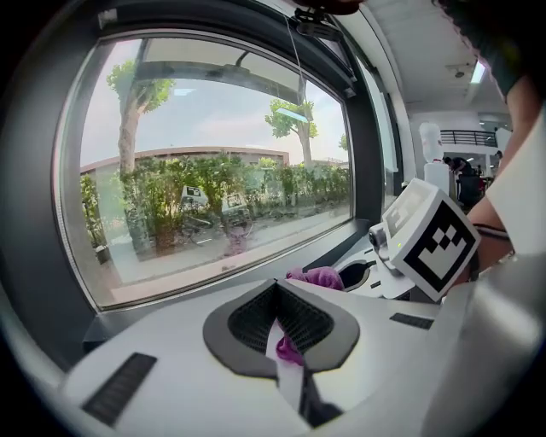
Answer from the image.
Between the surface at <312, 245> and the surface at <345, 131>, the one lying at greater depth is the surface at <345, 131>.
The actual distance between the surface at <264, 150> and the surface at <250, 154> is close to 1.5 inches.
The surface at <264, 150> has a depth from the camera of 11.3 inches.
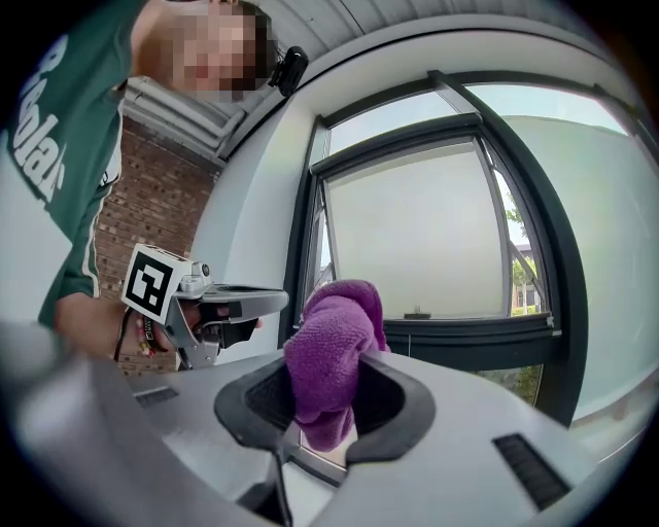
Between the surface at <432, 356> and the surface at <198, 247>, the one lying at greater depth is the surface at <198, 247>.
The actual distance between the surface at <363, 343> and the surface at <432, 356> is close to 15.9 inches.
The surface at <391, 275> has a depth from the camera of 23.6 inches.
